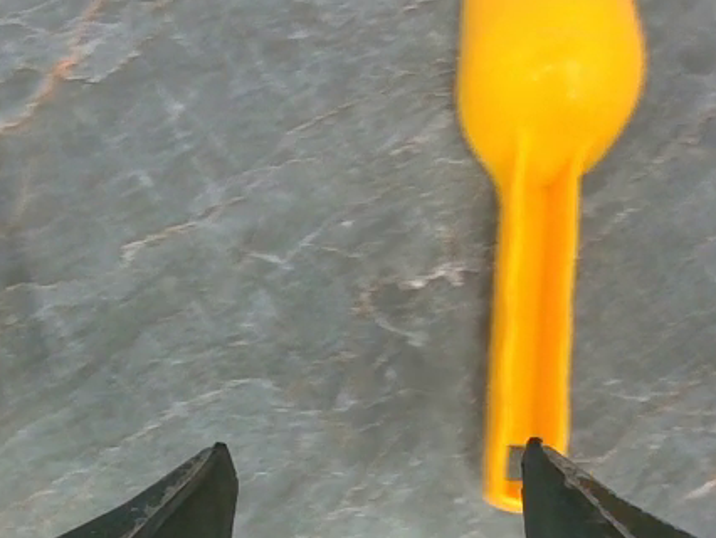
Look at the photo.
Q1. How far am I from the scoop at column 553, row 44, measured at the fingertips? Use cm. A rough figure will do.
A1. The scoop at column 553, row 44 is 14 cm away.

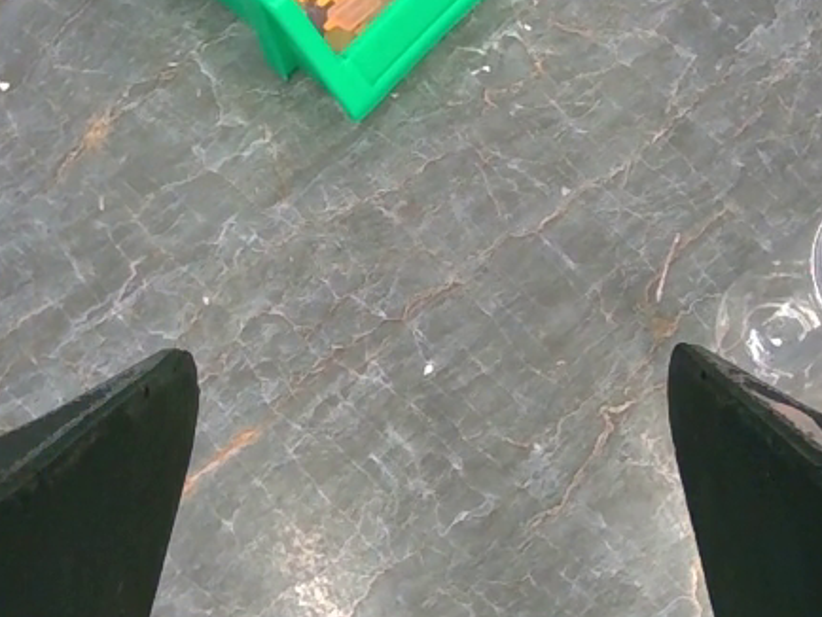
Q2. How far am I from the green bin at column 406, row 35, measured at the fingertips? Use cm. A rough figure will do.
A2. The green bin at column 406, row 35 is 25 cm away.

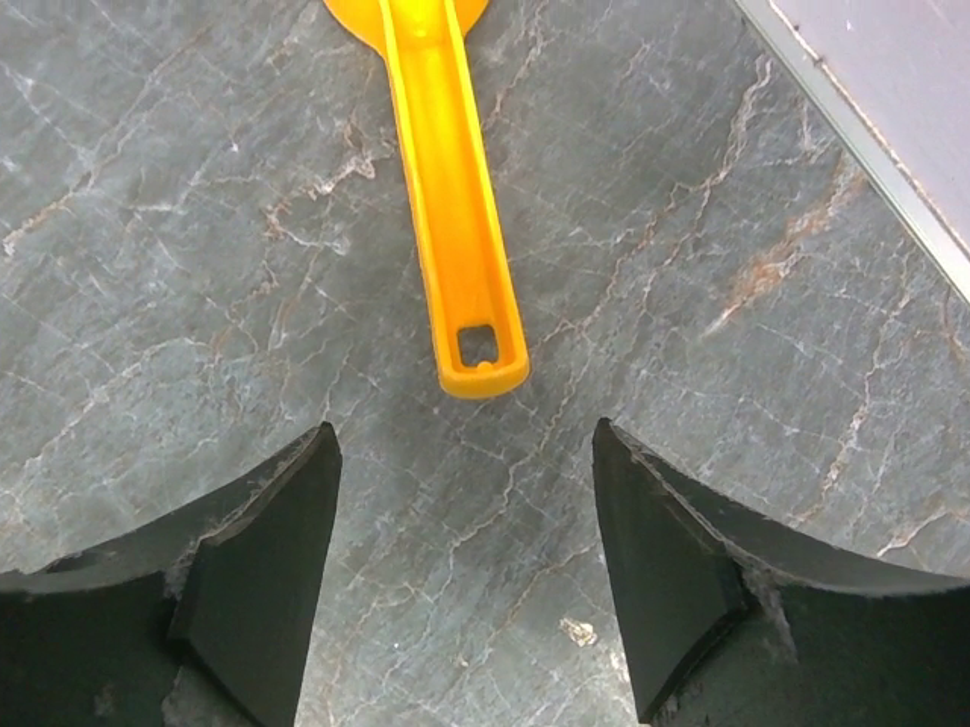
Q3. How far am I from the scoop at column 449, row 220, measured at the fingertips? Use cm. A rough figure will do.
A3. The scoop at column 449, row 220 is 6 cm away.

